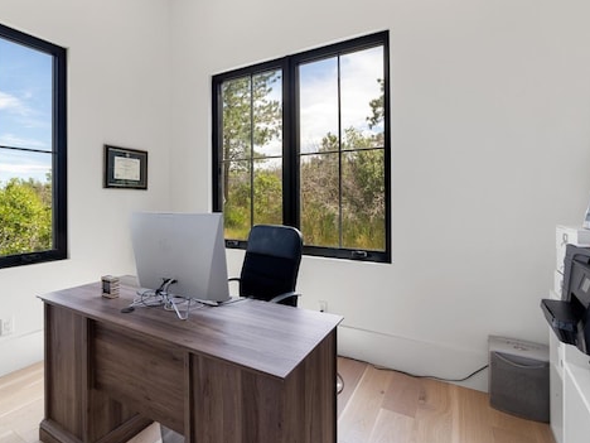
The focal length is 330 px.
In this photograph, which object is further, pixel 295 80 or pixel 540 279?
pixel 295 80

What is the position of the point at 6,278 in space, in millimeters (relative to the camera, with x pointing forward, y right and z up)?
(2271, -2110, -413)

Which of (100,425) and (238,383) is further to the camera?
(100,425)

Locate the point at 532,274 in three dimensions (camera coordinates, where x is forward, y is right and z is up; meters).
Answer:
(2.13, 1.44, -0.32)

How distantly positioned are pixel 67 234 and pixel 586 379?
333 cm

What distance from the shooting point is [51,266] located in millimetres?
2524

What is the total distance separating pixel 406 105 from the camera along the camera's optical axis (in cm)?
242

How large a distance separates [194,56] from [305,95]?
1365 mm

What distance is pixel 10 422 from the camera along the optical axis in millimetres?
1792

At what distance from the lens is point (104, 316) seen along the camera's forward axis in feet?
4.59

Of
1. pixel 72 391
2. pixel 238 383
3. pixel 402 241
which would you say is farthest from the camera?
pixel 402 241

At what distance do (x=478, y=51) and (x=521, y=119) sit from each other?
527mm

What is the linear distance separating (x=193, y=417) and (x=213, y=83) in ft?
9.88

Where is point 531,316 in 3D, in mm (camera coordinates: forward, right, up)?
(2144, 1442, -579)

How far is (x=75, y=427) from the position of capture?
156 cm

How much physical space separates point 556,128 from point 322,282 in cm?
184

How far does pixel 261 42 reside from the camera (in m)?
2.97

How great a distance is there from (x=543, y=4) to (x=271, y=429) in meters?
2.69

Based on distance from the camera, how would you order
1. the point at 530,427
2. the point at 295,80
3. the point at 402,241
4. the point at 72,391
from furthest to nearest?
the point at 295,80 > the point at 402,241 > the point at 530,427 > the point at 72,391

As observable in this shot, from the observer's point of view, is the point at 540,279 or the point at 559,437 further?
the point at 540,279

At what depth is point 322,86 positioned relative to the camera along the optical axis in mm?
2833

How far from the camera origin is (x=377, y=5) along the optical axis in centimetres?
249

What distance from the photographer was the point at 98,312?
1.44 m
